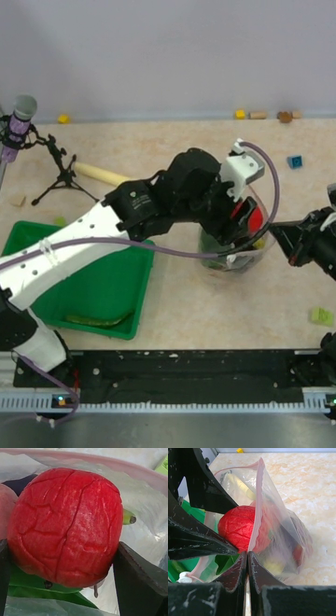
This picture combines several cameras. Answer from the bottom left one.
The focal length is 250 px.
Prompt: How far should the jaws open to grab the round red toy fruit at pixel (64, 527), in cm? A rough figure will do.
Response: Maybe 6 cm.

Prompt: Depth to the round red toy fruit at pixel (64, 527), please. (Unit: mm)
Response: Roughly 117 mm.

